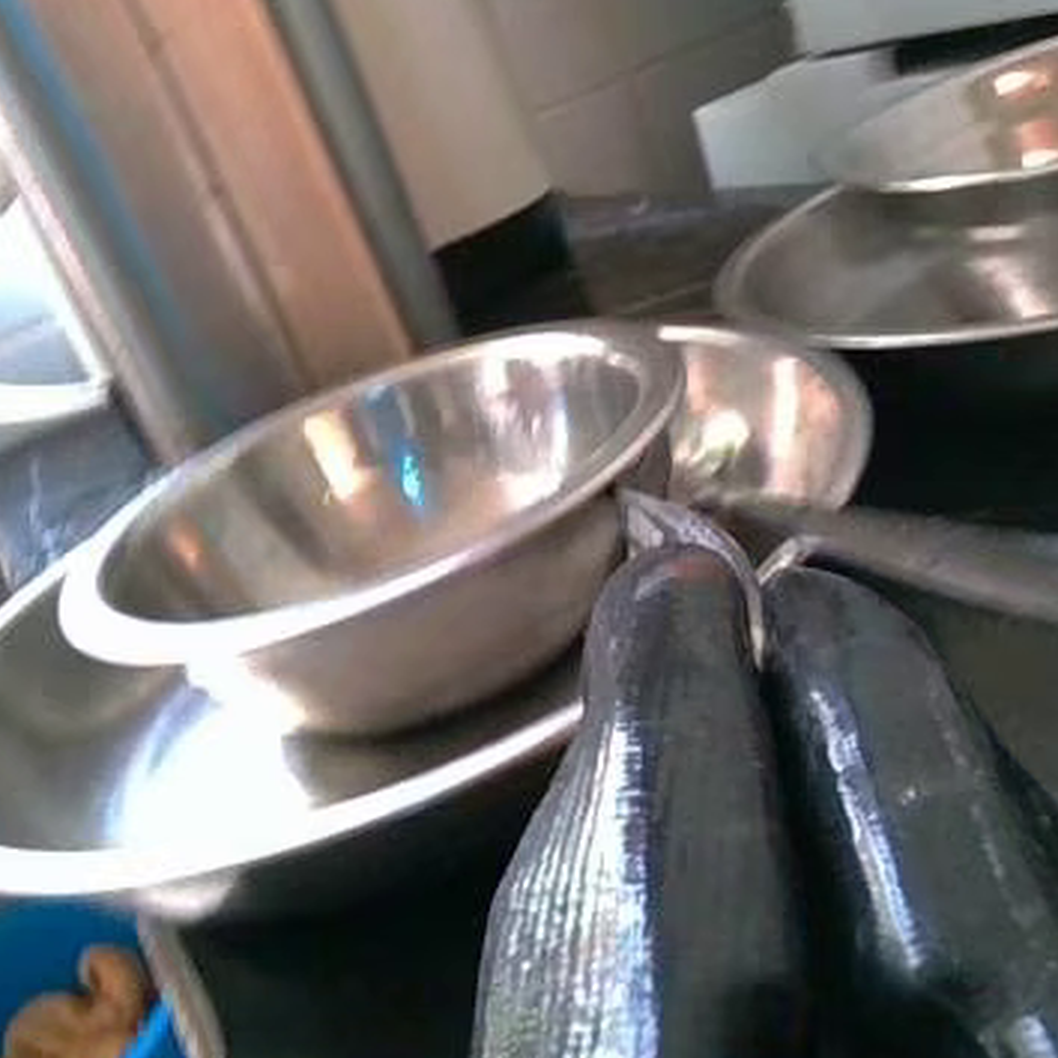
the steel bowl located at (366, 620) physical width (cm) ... 9.3
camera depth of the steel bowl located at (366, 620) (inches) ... 6.9
